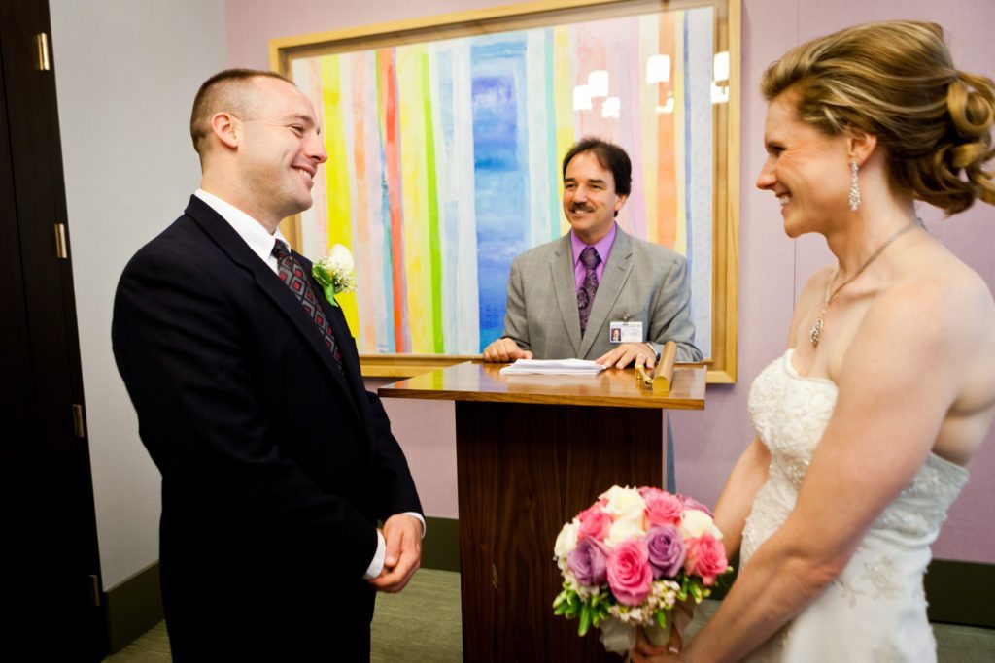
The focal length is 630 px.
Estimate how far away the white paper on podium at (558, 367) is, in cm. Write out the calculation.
Endpoints: (501, 368), (604, 368)
True span ≈ 35.5 cm
Apparent span = 604 - 501 = 103 px
Depth = focal length · true span / apparent span = 630 · 35.5 / 103 = 217.1 cm
